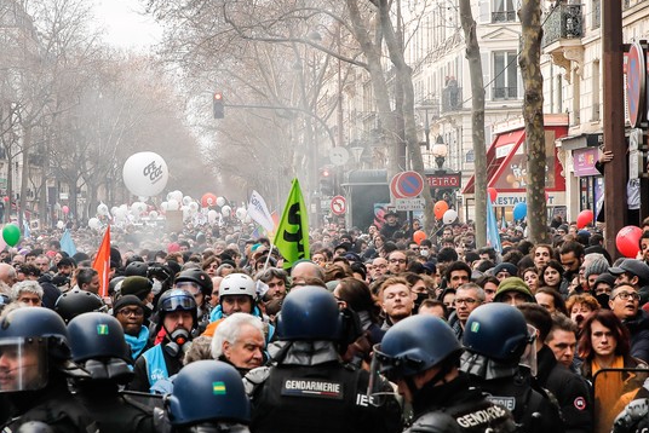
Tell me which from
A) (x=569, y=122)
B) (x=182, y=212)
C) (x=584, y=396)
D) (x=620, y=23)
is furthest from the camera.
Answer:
(x=182, y=212)

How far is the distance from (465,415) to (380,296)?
14.0 ft

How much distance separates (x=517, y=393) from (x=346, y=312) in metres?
0.90

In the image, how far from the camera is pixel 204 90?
6400 centimetres

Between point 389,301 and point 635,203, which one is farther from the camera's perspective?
point 635,203

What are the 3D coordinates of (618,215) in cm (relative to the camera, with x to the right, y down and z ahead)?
(290, 0, 1324)

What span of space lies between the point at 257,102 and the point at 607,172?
59.9 m

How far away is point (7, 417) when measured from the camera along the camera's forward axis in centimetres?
555

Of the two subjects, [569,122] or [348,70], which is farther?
[348,70]

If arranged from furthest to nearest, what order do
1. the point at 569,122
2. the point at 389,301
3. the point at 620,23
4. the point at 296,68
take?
1. the point at 296,68
2. the point at 569,122
3. the point at 620,23
4. the point at 389,301

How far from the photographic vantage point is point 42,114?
63.4 m

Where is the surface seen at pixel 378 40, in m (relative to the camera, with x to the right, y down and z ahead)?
(1.31, -4.30, 32.58)

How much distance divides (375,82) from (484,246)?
32.4 feet

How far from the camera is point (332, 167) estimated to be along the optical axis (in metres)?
55.1

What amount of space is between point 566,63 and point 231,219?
29.5 meters

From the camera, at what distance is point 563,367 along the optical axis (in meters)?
6.16

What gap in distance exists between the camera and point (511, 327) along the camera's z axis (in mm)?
5098

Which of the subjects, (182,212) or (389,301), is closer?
(389,301)

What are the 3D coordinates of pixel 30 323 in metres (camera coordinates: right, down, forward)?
(-1.07, 0.39, 4.79)

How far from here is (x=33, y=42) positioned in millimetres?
55931

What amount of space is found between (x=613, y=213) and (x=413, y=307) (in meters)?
5.65

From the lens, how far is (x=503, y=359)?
5.14 metres

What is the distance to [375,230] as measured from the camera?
26383 millimetres
